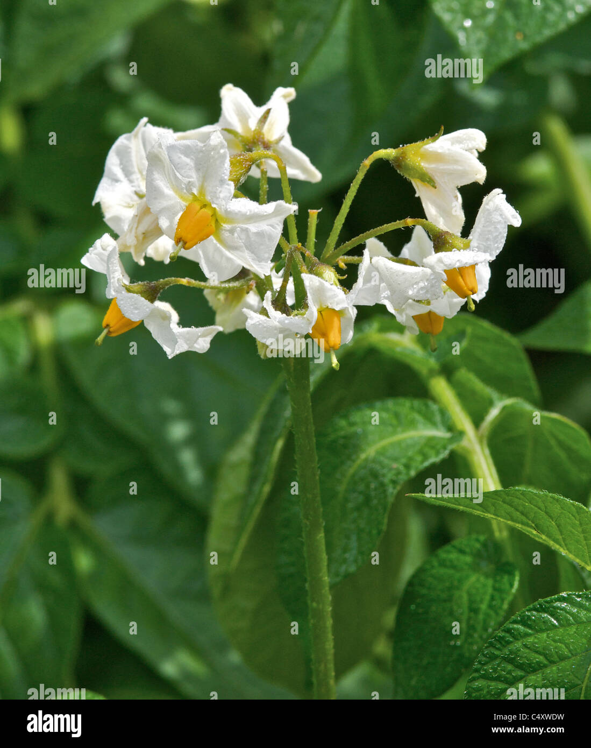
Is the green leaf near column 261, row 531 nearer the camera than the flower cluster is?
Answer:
No.
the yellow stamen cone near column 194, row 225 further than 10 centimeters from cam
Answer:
Yes.
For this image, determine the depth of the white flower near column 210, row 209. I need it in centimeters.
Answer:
Approx. 19.8 centimeters.
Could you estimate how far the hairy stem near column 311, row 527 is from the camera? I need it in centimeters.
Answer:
Approx. 21.0 centimeters.
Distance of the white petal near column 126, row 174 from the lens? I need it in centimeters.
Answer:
Approx. 22.5 centimeters.
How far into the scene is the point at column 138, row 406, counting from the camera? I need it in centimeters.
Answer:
Approx. 33.8 centimeters.
